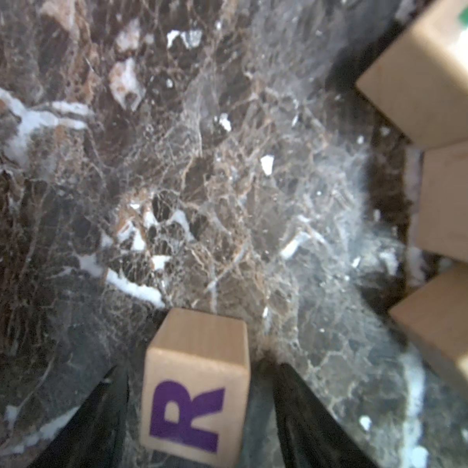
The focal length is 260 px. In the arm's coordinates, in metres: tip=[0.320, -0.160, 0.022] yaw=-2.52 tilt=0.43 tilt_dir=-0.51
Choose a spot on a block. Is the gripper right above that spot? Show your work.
Block: at (197, 363)
Where the gripper would land: (197, 375)
Error right in the picture ≈ 0.004 m
Error up in the picture ≈ 0.017 m
Picture right, in the arm's axes = (cos(yaw), sin(yaw)) = (cos(-2.52), sin(-2.52)) = (-0.813, -0.582)
Picture up, in the arm's axes = (-sin(yaw), cos(yaw)) = (0.582, -0.813)
Move = error right · picture right + error up · picture up = 0.004 · (-0.813, -0.582) + 0.017 · (0.582, -0.813) = (0.007, -0.016) m
New position = tip + move = (0.320, -0.160) + (0.007, -0.016) = (0.327, -0.176) m
Length of the move = √(0.007² + (-0.016)²) = 0.017 m
Lined up (within 0.02 m)? 0.017 < 0.02, so yes
